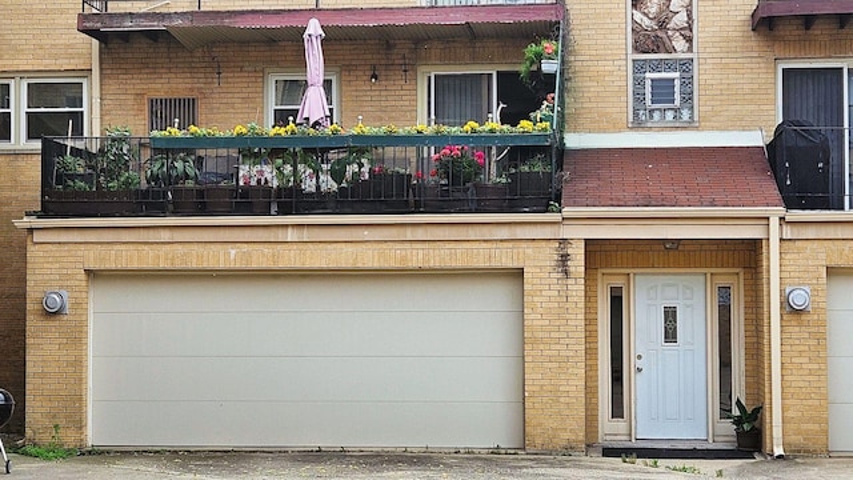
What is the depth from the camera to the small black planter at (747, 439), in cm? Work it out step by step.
Opposite edges: (735, 438), (761, 438)
True size across the view: about 30.4 cm
Size in the image = 761 - 735 = 26 px
Focal length: about 1190 px
Distance = focal length * true size / size in the image = 1190 * 30.4 / 26 = 1391.4 cm
